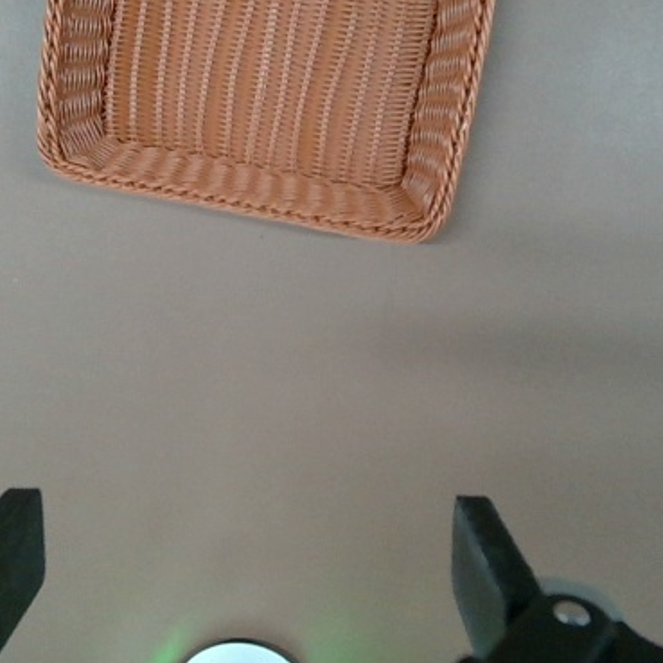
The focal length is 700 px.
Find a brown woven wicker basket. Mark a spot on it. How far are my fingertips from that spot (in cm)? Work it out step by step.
Where the fingertips would meet: at (249, 533), depth ≈ 16.4 cm
Brown woven wicker basket: at (265, 54), depth ≈ 59.9 cm
Forward = object depth − fingertip depth = 59.9 − 16.4 = 43.5 cm
Right of the fingertips ≈ -1.4 cm
Down from the fingertips ≈ -24.8 cm
Total distance = √(forward² + right² + down²) = √(43.5² + (-1.4)² + (-24.8)²) = 50.1 cm
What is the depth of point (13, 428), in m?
0.681
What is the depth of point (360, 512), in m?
0.685
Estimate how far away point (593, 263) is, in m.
0.628
